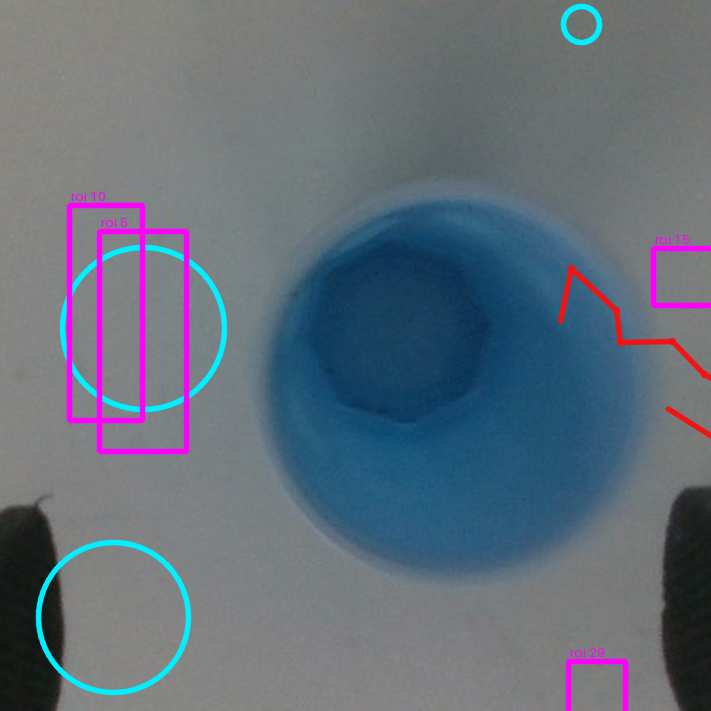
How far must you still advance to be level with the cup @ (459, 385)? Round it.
It's 0.13 m.
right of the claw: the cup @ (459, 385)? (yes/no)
Yes
